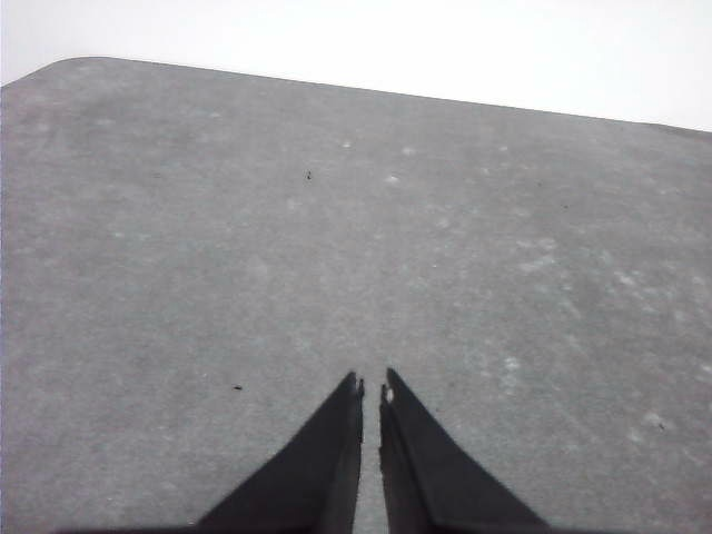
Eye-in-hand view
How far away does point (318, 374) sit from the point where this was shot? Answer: Maybe 269 millimetres.
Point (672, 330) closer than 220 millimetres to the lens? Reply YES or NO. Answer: NO
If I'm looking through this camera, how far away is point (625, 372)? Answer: I'd say 300 millimetres.
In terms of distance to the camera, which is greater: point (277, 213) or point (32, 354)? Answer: Point (277, 213), it's more distant.
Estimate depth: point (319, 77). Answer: Estimated at 689 millimetres.
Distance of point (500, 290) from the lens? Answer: It's about 352 millimetres away.
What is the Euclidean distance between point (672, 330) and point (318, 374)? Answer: About 239 millimetres apart.
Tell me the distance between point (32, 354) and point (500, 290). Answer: Best guess: 279 millimetres.
